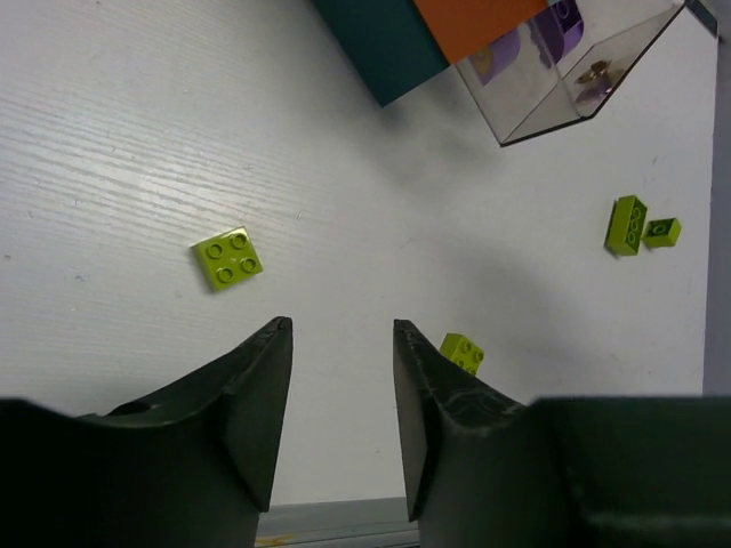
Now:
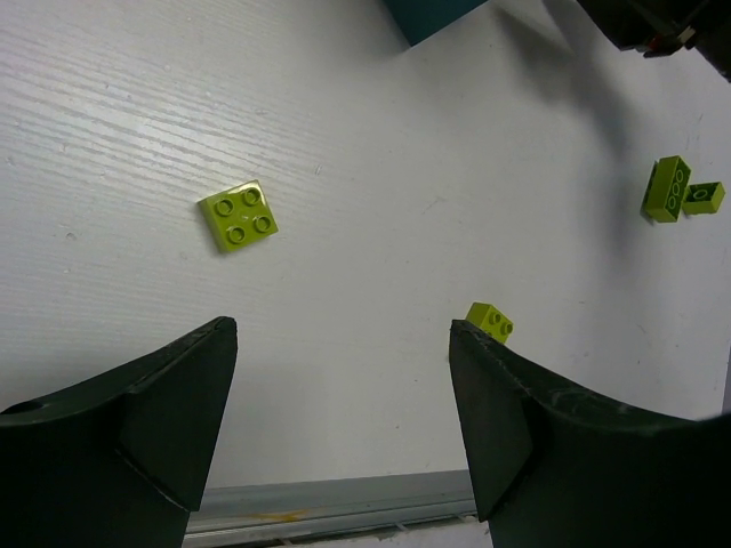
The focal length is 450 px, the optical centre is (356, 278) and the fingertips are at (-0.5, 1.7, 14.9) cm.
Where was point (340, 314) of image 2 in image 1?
[321, 345]
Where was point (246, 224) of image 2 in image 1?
[234, 265]
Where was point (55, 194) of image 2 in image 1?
[66, 242]
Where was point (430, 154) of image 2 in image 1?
[401, 200]
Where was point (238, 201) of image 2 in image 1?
[227, 245]
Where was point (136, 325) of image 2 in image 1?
[135, 357]
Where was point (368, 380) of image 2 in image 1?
[349, 407]
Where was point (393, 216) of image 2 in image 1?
[368, 255]
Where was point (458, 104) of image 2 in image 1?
[426, 155]
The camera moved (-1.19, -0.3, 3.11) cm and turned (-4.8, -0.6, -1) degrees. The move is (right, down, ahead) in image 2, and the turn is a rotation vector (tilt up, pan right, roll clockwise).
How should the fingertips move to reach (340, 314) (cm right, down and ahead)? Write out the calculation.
Match in image 1: (321, 345)
Lens distortion: small
With the camera's turn undone = (321, 345) rotated by (4.8, 0.6, 1) degrees = (325, 306)
Disparity in x = 325 - 340 = -15 px
Pixels from centre = 325 - 356 = -31 px
Depth = (focal length * move right - pixels from centre * move ahead) / disparity = (450 * (-1.19) - (-31) * 3.11) / (-15) = (-535.5 - (-96.41)) / (-15) = -439.09 / (-15) = 29.3 cm
Right of the camera = (x - centre x) * depth / focal length = (340 - 356) * 29.3 / 450 = -1.0 cm
Down from the camera = (y - centre y) * depth / focal length = (314 - 278) * 29.3 / 450 = 2.3 cm
From the fingertips = (right, down, depth) - fingertips = (-1.0, 2.3, 29.3) - (-0.5, 1.7, 14.9) = (-0.5, 0.6, 14.4) cm
Between the fingers? no
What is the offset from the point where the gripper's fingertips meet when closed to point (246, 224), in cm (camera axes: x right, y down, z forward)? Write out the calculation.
Match in image 1: (234, 265)
Lens distortion: small
With the camera's turn undone = (234, 265) rotated by (4.8, 0.6, 1) degrees = (239, 225)
Disparity in x = 239 - 246 = -7 px, too small to triangulate
Depth by eye ≈ 24.7 cm
Right of the camera = (x - centre x) * depth / focal length = (246 - 356) * 24.7 / 450 = -6.0 cm
Down from the camera = (y - centre y) * depth / focal length = (224 - 278) * 24.7 / 450 = -3.0 cm
From the fingertips = (right, down, depth) - fingertips = (-6.0, -3.0, 24.7) - (-0.5, 1.7, 14.9) = (-5.5, -4.7, 9.8) cm
Between the fingers? no
